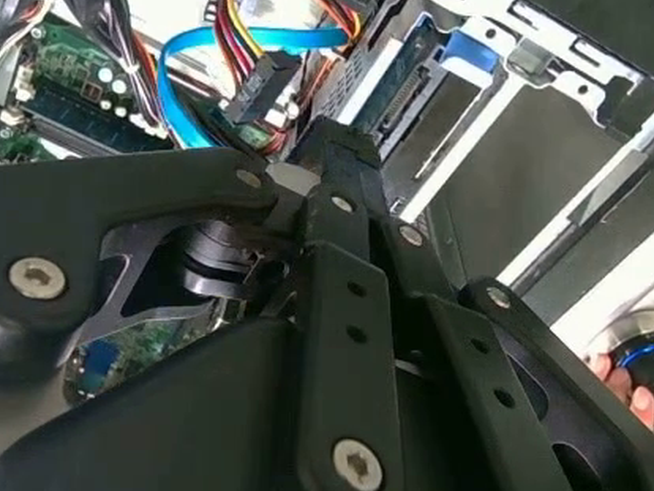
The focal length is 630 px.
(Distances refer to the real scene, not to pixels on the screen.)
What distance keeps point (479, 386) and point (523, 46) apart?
0.14 m

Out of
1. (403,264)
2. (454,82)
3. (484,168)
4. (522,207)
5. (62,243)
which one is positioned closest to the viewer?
(62,243)

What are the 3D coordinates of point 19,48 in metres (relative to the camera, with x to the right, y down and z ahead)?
(-0.172, -0.111, 0.334)

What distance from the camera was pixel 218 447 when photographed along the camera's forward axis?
67mm

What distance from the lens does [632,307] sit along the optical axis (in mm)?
467

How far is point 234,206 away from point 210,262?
1.1 cm

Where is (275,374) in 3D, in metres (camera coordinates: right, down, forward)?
(-0.006, 0.016, 0.080)

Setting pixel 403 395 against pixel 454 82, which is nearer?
pixel 403 395

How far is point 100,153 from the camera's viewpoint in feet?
1.13

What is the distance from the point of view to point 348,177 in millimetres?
142

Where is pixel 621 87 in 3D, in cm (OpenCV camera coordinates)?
(8.9, -4.8, 19.0)

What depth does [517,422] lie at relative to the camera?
8.4 cm

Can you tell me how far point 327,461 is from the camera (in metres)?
0.06

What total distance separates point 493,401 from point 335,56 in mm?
210

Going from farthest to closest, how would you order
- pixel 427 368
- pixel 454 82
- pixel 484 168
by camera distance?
pixel 484 168
pixel 454 82
pixel 427 368

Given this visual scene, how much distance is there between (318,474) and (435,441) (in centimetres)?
2.7

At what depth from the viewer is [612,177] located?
0.21 m

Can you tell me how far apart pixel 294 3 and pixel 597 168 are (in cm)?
19.6

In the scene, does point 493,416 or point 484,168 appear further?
point 484,168

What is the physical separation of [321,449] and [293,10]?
311 millimetres

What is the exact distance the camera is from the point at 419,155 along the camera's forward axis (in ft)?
0.72

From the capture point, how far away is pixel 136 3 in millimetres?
338

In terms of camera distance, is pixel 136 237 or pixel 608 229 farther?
pixel 608 229
